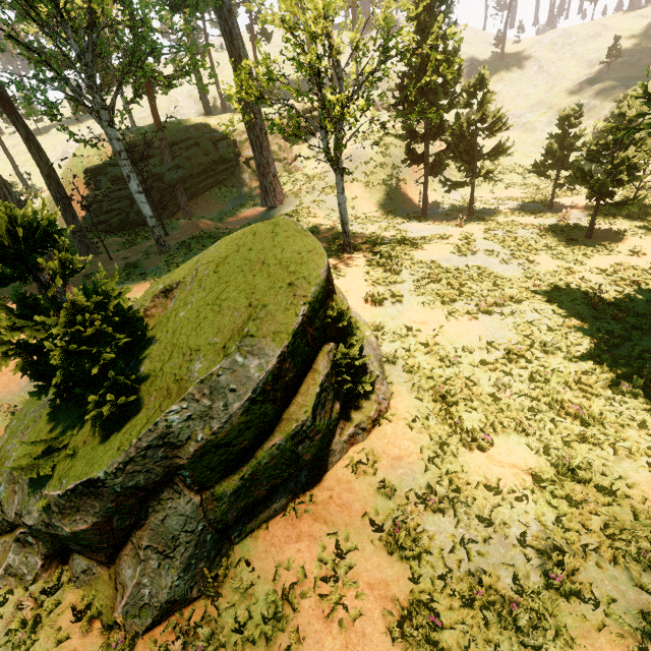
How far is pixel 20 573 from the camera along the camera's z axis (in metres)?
6.29

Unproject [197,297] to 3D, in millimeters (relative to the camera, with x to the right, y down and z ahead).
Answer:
(-2698, -591, 6879)

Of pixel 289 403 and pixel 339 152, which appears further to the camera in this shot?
pixel 339 152

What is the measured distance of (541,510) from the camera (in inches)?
258

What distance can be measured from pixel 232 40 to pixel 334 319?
76.4ft

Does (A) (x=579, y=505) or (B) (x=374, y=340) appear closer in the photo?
(A) (x=579, y=505)

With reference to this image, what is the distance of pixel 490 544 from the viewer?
6160 millimetres

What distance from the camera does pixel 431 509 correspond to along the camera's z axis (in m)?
6.73

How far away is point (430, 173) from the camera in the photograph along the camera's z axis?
81.4ft

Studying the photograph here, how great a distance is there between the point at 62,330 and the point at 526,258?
17.5m

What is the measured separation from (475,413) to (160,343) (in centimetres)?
793

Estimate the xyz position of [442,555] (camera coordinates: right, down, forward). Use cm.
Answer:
(220, 431, 609)

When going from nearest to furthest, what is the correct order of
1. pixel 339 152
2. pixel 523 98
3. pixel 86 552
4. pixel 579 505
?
1. pixel 86 552
2. pixel 579 505
3. pixel 339 152
4. pixel 523 98

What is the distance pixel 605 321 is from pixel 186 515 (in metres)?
14.2

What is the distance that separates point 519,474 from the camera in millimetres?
7258

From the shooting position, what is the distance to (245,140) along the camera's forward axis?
113 ft

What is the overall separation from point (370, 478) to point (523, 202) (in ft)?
87.2

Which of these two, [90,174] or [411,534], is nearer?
[411,534]

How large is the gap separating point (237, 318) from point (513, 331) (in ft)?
31.4

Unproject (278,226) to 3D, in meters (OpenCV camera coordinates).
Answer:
(-1.14, -2.40, 7.86)

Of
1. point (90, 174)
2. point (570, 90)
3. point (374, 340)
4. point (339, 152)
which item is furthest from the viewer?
point (570, 90)

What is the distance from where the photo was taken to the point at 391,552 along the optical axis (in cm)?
618

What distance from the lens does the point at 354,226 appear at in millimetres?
22891
